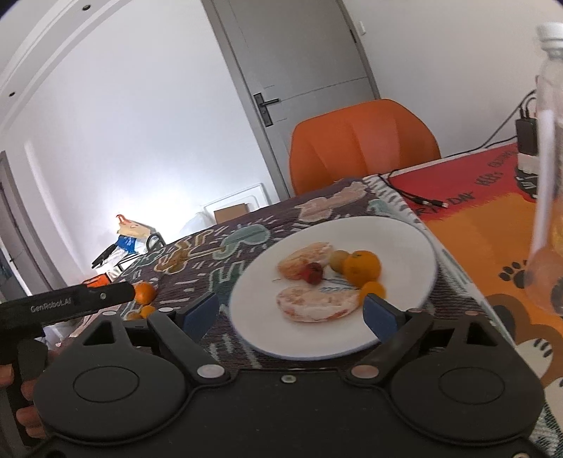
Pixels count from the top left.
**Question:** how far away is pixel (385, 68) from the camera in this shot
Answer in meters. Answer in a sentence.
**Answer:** In camera coordinates, pixel (385, 68) has a depth of 1.24 metres.

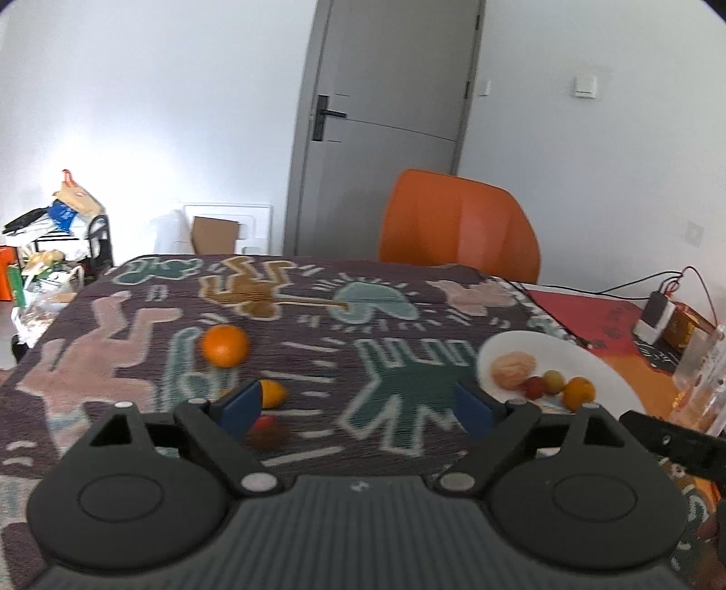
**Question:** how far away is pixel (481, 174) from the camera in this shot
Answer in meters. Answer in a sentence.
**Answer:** In camera coordinates, pixel (481, 174) has a depth of 1.50 metres.

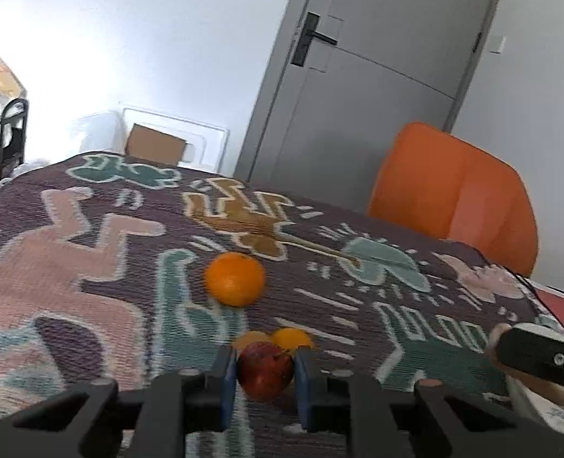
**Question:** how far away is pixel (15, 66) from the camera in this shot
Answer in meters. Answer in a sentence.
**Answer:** In camera coordinates, pixel (15, 66) has a depth of 1.41 metres.

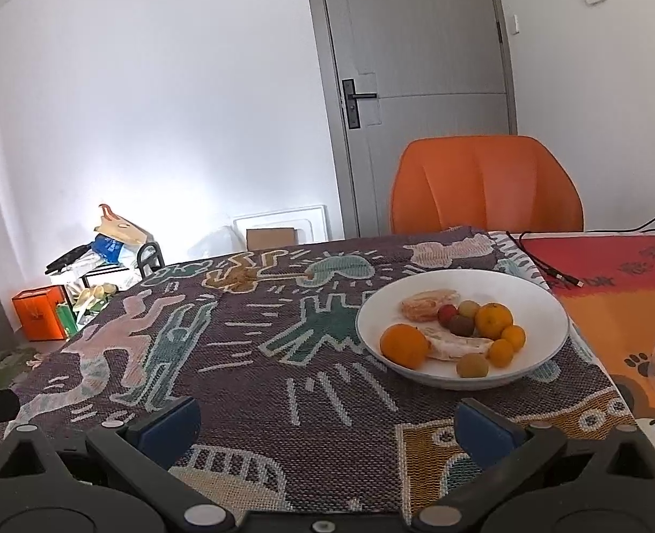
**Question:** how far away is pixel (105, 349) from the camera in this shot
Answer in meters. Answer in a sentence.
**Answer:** In camera coordinates, pixel (105, 349) has a depth of 0.46 metres.

